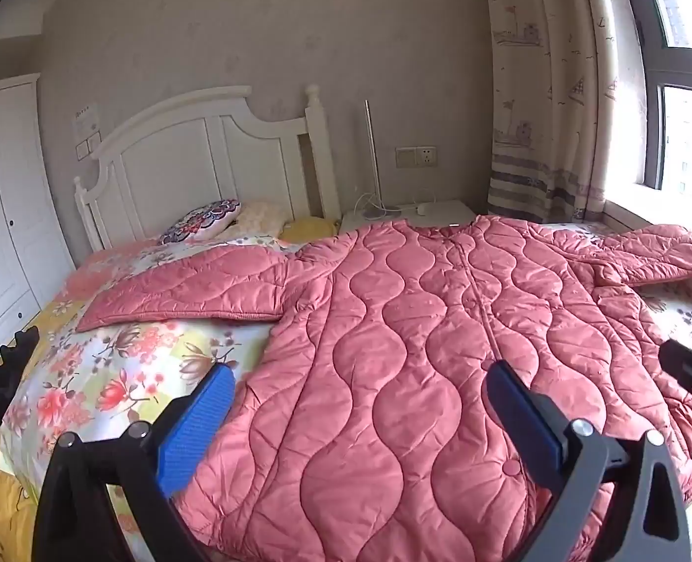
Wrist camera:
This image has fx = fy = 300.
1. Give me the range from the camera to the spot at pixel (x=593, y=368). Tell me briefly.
Seen from the camera, the spot at pixel (x=593, y=368) lies at a depth of 21.9 centimeters.
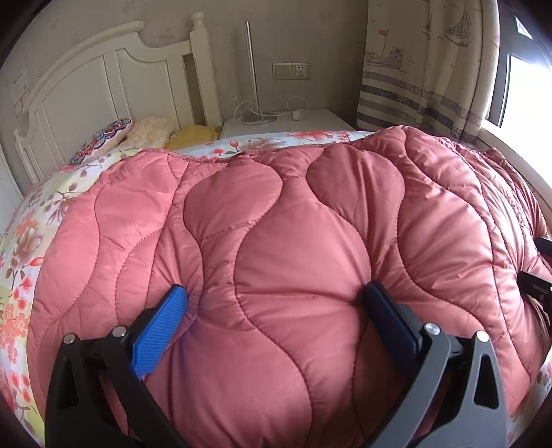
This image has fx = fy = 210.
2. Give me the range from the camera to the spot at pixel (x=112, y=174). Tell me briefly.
Seen from the camera, the spot at pixel (x=112, y=174) lies at a depth of 14.7 centimeters.
